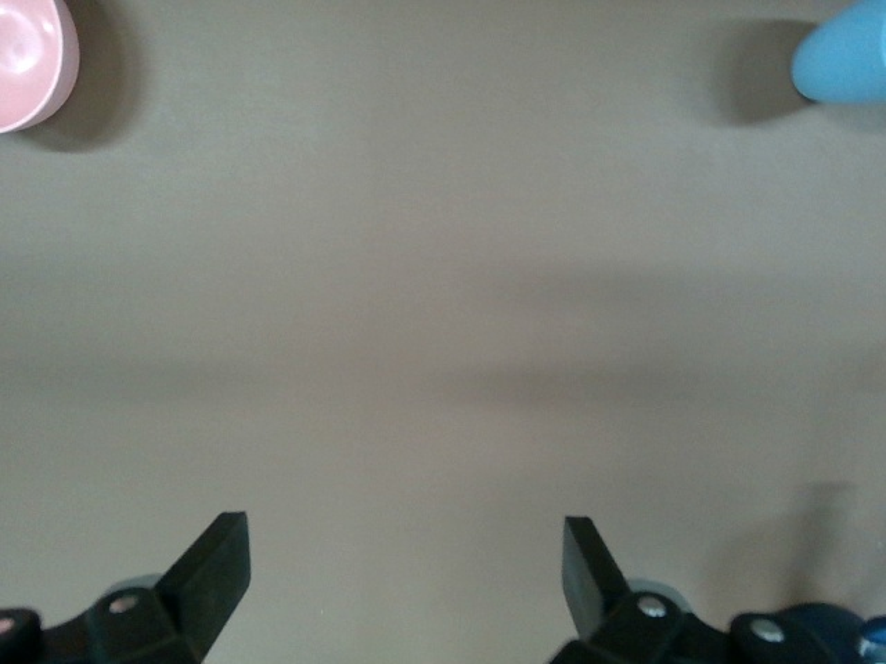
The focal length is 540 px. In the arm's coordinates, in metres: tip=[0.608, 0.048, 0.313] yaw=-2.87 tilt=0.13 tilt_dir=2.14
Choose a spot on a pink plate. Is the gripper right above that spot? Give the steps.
Pink plate: at (38, 35)
Where the gripper would land: (416, 316)
Gap right in the image ≈ -0.265 m
Gap up in the image ≈ 0.214 m
Image right, in the arm's axes = (cos(yaw), sin(yaw)) = (cos(-2.87), sin(-2.87)) = (-0.963, -0.268)
Image up, in the arm's axes = (-sin(yaw), cos(yaw)) = (0.268, -0.963)
Move = gap right × image right + gap up × image up = -0.265 × (-0.963, -0.268) + 0.214 × (0.268, -0.963) = (0.313, -0.135) m
Goal = tip + move = (0.608, 0.048) + (0.313, -0.135) = (0.921, -0.087) m
Length of the move = √(0.313² + (-0.135)²) = 0.341 m
Lined up (within 0.02 m)? 0.341 ≥ 0.02, so no
